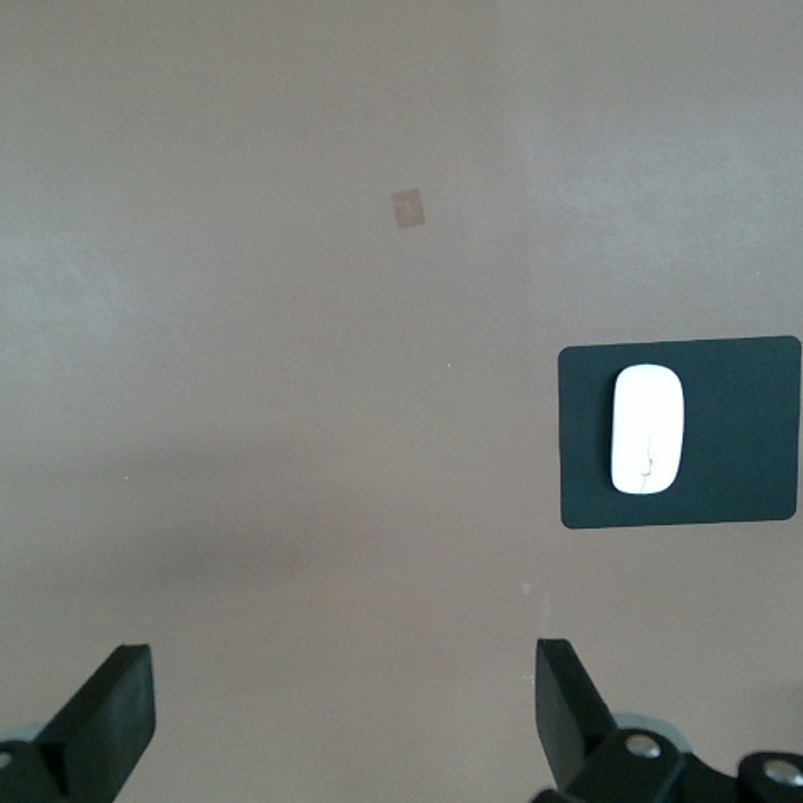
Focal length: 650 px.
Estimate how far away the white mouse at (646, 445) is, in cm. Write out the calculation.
Physical size ~ 11.1 cm
Edge pixels: (645, 494), (650, 365)
Size in pixels = sqrt((650 - 645)**2 + (494 - 365)**2) = 129 px
Distance = focal length * physical size / size in pixels = 650 * 11.1 / 129 = 55.9 cm
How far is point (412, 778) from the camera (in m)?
0.622
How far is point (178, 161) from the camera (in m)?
0.546
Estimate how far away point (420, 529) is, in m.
0.585
